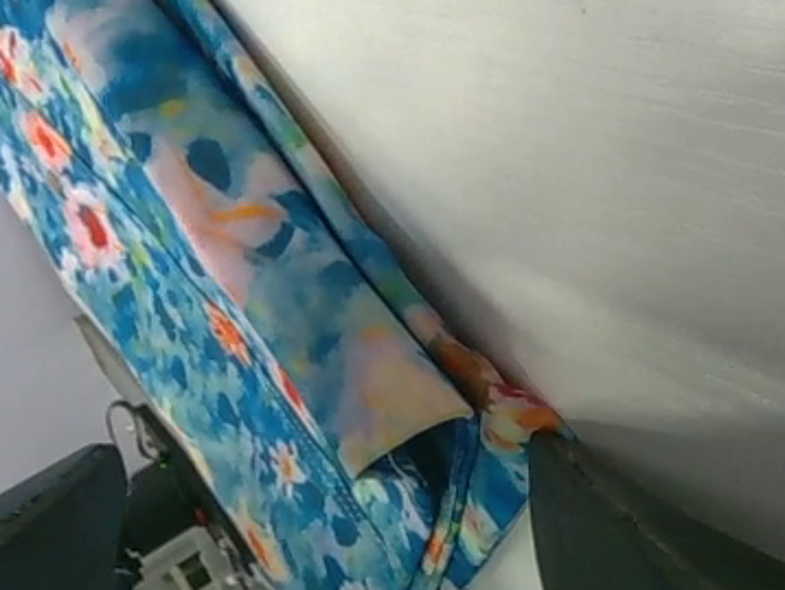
- How far left/right must the TCP travel to sit in line with the cloth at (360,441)? Measure in inches.
- Right: 0.2 inches.
- How far off is the cloth from whoever took this picture? Measure in inches.
- Approx. 5.8 inches.
